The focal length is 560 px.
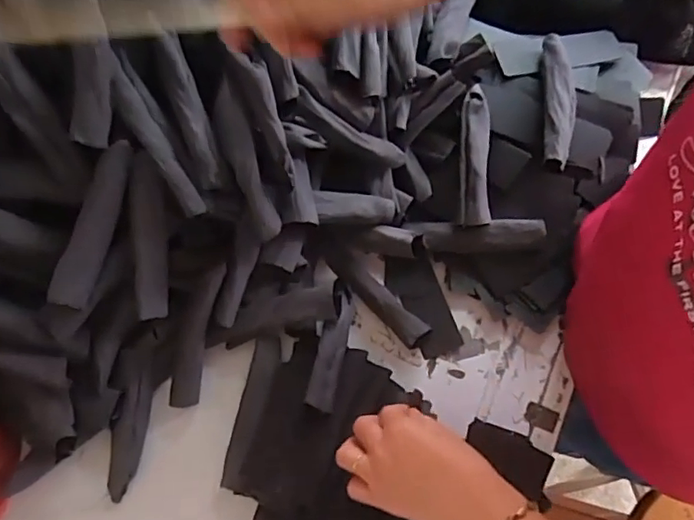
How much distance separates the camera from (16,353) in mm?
498

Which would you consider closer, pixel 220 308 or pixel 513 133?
pixel 220 308

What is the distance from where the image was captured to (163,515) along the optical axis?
0.55m

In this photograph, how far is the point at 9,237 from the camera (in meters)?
0.47

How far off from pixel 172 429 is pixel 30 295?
0.19 m

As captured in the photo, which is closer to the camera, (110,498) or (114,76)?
(114,76)

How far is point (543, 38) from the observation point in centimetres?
63.3

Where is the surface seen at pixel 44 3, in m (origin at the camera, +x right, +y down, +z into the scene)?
(-0.159, -0.135, 0.296)

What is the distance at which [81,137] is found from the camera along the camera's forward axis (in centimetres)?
45.1

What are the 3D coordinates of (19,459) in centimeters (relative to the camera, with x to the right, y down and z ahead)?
(-31.8, 19.5, 54.8)

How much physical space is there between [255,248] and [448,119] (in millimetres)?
274

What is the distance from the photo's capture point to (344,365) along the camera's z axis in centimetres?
56.2

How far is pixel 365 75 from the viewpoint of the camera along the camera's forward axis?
1.749ft

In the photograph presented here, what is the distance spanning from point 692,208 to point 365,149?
30.5 centimetres

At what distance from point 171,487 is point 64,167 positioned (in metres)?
0.32

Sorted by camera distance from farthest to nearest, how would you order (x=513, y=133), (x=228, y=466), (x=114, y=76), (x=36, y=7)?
(x=513, y=133), (x=228, y=466), (x=114, y=76), (x=36, y=7)

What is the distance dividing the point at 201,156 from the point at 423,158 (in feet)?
0.82

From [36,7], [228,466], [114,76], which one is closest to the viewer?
[36,7]

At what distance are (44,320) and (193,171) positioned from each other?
187 mm

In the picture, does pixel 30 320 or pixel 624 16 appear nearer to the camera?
pixel 30 320

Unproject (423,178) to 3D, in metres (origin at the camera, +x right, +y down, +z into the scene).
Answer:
(0.080, -0.086, 0.592)

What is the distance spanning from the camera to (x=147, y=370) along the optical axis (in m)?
0.57

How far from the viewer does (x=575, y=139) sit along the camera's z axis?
1.990 ft
